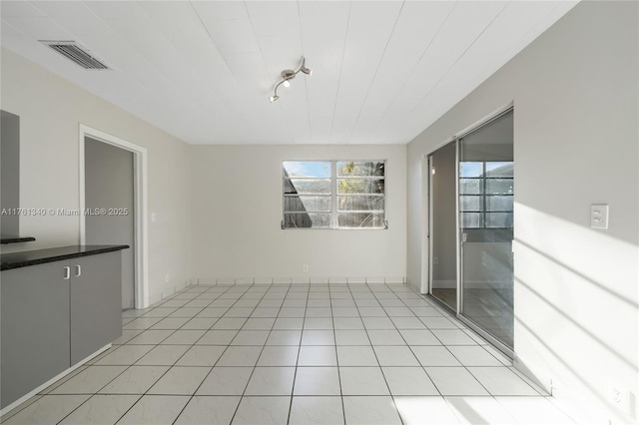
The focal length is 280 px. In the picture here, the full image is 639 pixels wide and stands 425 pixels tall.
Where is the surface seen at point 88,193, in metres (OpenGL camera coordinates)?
(-3.12, 0.26, -3.71)

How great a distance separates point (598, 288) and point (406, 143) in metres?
4.01

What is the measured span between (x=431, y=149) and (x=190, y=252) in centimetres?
463

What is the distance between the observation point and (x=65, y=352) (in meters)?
2.20

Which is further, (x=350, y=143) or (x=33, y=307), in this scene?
(x=350, y=143)

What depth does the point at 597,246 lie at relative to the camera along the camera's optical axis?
1645 millimetres

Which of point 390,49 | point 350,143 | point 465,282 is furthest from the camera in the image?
point 350,143

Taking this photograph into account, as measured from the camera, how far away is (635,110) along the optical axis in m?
1.44

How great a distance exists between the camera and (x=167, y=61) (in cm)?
240

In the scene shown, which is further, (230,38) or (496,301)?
(496,301)

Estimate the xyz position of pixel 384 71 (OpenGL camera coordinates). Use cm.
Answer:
(61, 132, -257)

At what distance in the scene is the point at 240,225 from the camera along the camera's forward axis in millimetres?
5281

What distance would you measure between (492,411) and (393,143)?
4.29 m

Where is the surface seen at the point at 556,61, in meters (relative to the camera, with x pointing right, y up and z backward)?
(1.65, 1.05, -1.92)

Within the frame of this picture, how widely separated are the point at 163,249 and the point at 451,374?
4251 millimetres

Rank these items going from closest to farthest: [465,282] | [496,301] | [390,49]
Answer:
[390,49] < [496,301] < [465,282]

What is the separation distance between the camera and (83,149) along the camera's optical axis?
9.57 ft

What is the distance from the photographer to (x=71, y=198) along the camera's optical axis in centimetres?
274

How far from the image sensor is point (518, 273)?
2.32 meters

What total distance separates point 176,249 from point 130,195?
4.10 feet

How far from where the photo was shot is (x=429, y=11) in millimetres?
1823

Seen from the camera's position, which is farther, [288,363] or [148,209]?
[148,209]

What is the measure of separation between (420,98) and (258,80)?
184 centimetres
